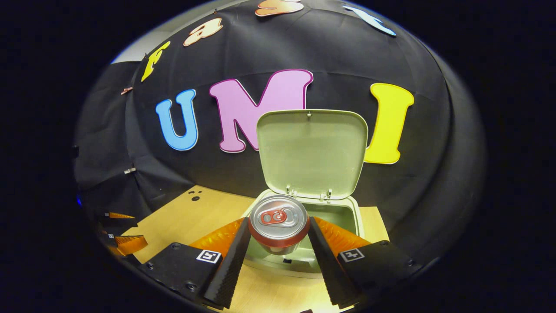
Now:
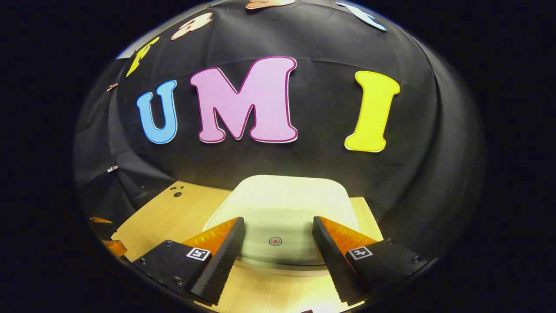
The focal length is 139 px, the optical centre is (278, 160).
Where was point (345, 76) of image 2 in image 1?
[360, 88]
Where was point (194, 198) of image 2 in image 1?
[212, 202]
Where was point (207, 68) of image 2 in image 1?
[226, 79]
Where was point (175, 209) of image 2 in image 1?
[192, 212]
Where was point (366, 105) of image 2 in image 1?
[381, 118]
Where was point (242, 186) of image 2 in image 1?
[262, 195]
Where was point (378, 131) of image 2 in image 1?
[392, 143]
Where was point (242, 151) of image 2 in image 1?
hidden
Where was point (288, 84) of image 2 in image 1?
[306, 98]
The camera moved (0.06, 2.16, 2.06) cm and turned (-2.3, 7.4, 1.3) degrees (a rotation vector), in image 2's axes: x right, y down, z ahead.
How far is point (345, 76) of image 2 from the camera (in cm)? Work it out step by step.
In image 1: (360, 88)
Lens distortion: too large to triangulate
Estimated depth ≈ 27.8 cm
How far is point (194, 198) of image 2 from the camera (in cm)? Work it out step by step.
In image 1: (212, 202)
Lens distortion: too large to triangulate
Estimated depth ≈ 58.8 cm
